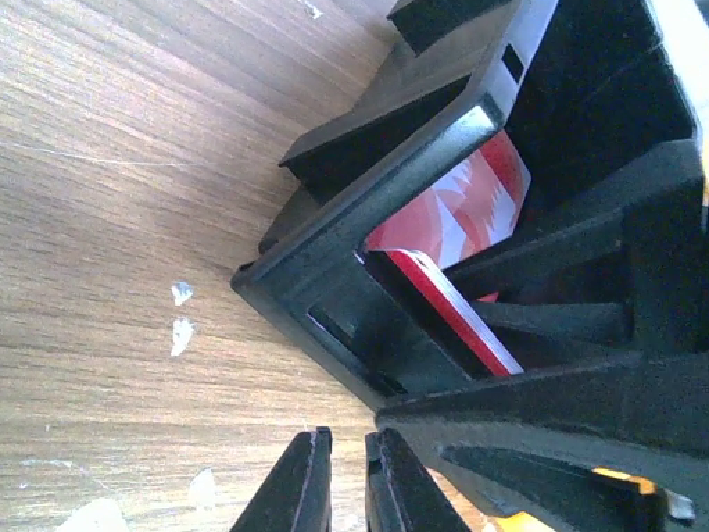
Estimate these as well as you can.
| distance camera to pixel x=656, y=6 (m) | 0.210 |
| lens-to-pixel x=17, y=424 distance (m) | 0.110 |
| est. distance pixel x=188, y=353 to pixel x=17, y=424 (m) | 0.041 |
